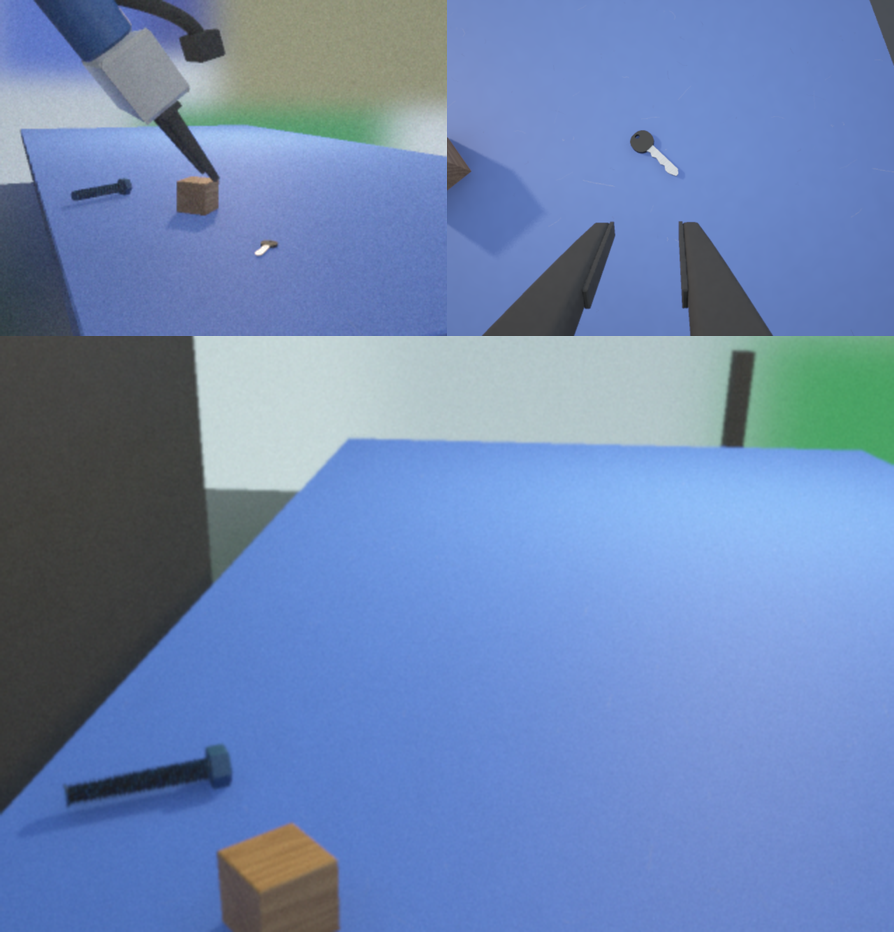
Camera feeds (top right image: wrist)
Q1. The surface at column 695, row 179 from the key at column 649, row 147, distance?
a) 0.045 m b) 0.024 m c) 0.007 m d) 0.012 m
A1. a

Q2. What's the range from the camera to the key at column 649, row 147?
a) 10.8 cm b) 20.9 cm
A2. b

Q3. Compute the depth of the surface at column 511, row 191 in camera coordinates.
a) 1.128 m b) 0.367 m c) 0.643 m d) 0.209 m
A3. d

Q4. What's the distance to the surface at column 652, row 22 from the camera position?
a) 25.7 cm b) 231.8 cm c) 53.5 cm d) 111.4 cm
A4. a

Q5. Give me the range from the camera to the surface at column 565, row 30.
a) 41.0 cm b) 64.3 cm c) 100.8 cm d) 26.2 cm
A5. d

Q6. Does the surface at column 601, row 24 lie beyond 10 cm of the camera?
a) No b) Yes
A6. b

